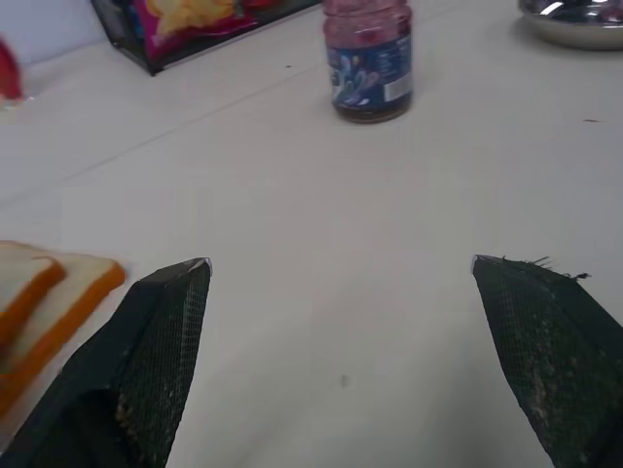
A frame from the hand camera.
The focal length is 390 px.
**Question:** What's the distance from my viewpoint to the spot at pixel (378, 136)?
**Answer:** 0.247 m

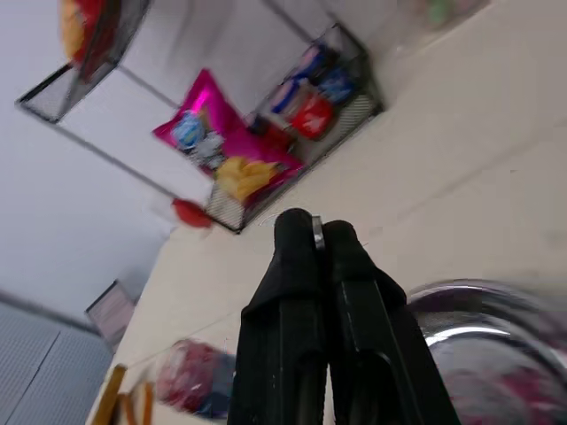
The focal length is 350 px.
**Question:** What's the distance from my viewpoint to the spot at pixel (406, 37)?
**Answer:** 0.435 m

